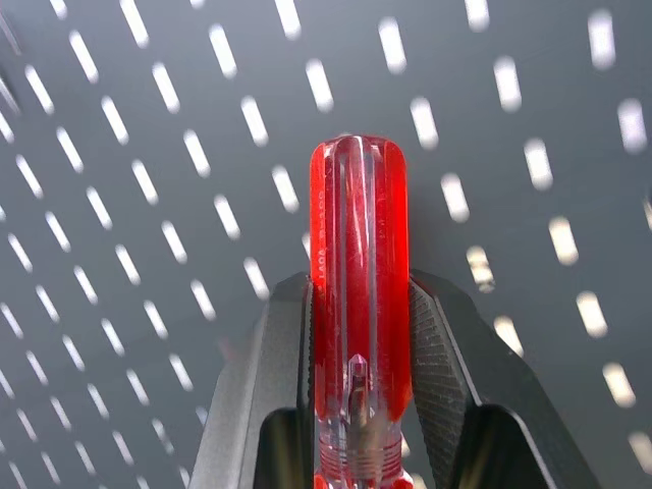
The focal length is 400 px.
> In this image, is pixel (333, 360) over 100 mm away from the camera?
No
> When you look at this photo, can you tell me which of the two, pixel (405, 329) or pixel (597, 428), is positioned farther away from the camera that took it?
pixel (597, 428)
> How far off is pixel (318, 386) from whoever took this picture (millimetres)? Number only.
88
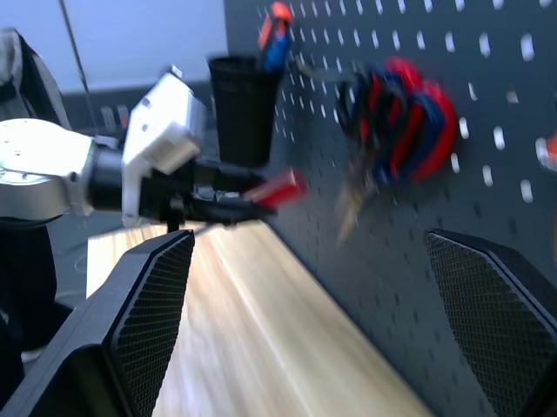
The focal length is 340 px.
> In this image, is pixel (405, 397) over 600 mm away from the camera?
No
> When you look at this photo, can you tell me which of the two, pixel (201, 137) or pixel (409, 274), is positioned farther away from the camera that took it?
pixel (409, 274)
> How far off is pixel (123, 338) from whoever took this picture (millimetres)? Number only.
61
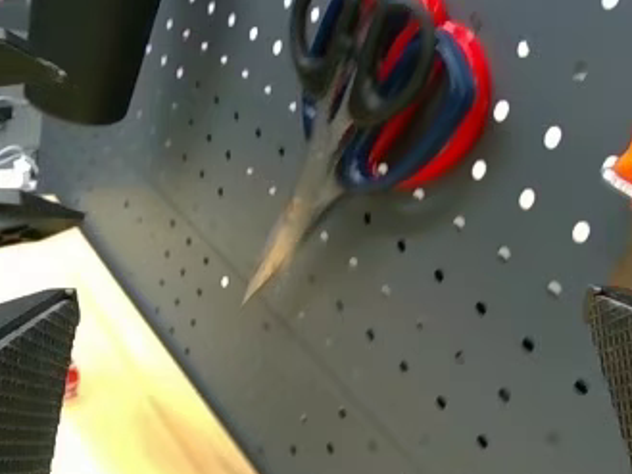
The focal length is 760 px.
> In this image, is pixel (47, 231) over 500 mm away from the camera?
No
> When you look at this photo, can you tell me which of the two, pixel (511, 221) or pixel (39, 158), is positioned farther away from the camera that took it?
pixel (39, 158)
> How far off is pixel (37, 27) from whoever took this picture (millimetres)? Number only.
396
